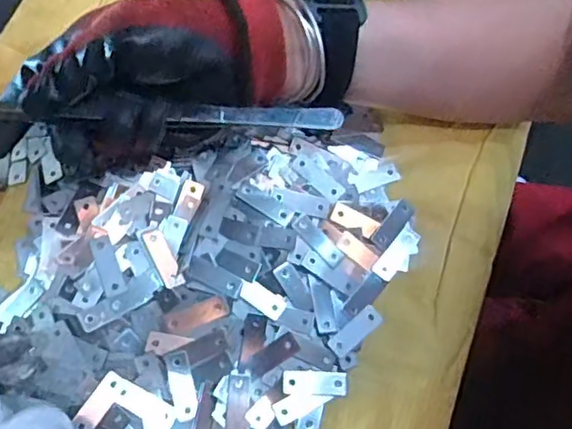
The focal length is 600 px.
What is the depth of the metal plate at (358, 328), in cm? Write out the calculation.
Endpoints: (333, 352), (379, 313)
Physical span: about 3.4 cm
Span in the image = sqrt((379 - 333)^2 + (352 - 313)^2) = 60 px
Distance = focal length * physical span / span in the image = 600 * 3.4 / 60 = 34.0 cm
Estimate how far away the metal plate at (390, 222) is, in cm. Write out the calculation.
Endpoints: (409, 204), (375, 247)
Physical span: about 3.3 cm
Span in the image = sqrt((409 - 375)^2 + (247 - 204)^2) = 55 px
Distance = focal length * physical span / span in the image = 600 * 3.3 / 55 = 36.0 cm
